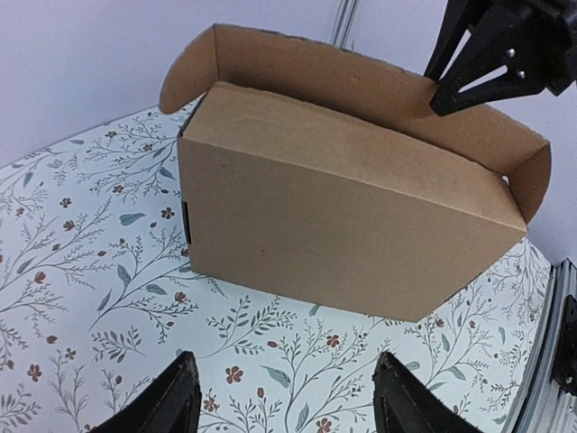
(1) Quick one: the point at x=395, y=234 or the point at x=504, y=296, which is farther out from the camera? Reply in plain English.
Solution: Between the point at x=504, y=296 and the point at x=395, y=234, the more distant from the lens is the point at x=504, y=296.
(2) Is the point at x=227, y=67 nearer than 36 cm to the camera or not? Yes or no?
Solution: Yes
(3) The point at x=387, y=285 is how far from the camera? No need to be exact. Reply in plain English.
Solution: The camera's distance to the point at x=387, y=285 comes out to 26 cm.
(4) Does the point at x=111, y=65 appear closer to the camera than the point at x=413, y=40 in this picture? Yes or no?
Solution: Yes
(5) What's the depth of the point at x=77, y=49 in this frame? No need to be exact. Reply in plain English.
Solution: Seen from the camera, the point at x=77, y=49 lies at a depth of 32 cm.
(6) Roughly how far is the point at x=227, y=67 from the point at x=387, y=285 in the actual scene? No need to be exact. Reply in plain English.
Solution: In the real scene, the point at x=227, y=67 and the point at x=387, y=285 are separated by 22 cm, point to point.
